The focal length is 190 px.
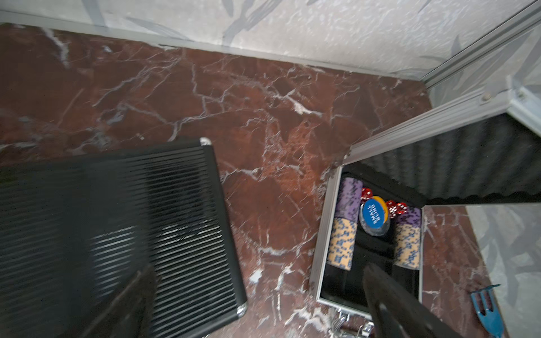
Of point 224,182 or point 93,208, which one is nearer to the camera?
point 93,208

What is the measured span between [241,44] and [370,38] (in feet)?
0.95

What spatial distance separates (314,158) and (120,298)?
0.34 meters

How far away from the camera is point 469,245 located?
453mm

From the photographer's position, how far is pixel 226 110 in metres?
0.33

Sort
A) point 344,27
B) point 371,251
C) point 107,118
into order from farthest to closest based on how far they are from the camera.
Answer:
point 344,27 > point 371,251 > point 107,118

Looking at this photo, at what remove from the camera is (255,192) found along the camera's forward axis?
313mm

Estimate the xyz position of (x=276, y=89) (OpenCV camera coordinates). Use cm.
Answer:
(1.4, -14.6, 37.6)

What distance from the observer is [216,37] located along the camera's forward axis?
14.33 inches

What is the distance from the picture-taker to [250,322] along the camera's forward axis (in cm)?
26.7

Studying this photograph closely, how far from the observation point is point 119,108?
277mm

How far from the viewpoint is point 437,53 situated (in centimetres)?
50.2

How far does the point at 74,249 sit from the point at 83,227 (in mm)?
19

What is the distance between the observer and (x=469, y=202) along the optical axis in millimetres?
318

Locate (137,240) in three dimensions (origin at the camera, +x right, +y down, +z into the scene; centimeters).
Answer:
(-13.4, 6.9, 19.3)

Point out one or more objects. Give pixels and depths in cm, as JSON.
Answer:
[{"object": "blue disc", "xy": [372, 215], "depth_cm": 34.3}]

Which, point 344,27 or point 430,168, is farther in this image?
point 344,27

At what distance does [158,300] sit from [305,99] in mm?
377
